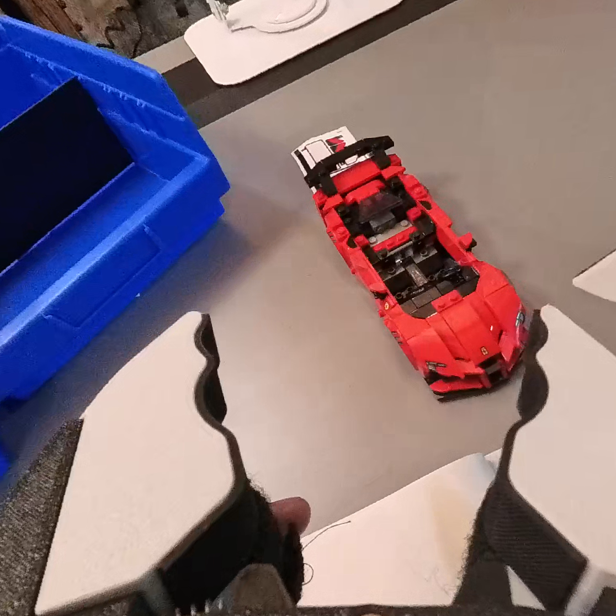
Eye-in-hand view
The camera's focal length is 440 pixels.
Distance, the grey table @ <559, 126> to the point at <149, 405>?
34.8 centimetres
Please report the distance between the lens and the grey table @ <559, 126>.
31.4 centimetres
Which object has the greater depth, the point at <149, 405> or the point at <464, 188>?
The point at <464, 188>
Depth to the point at <438, 219>, please.
26.7 centimetres
Is the separation between the point at <428, 29> and the camera under 30 centimetres? Yes or no?
No
Let me know the depth of the point at <313, 445>.
24.2 centimetres
How far is the point at <254, 212> from me, looking through this camera?
36.3 centimetres
From where this photo was taken, how far away is the point at <85, 367>?
32.6 centimetres
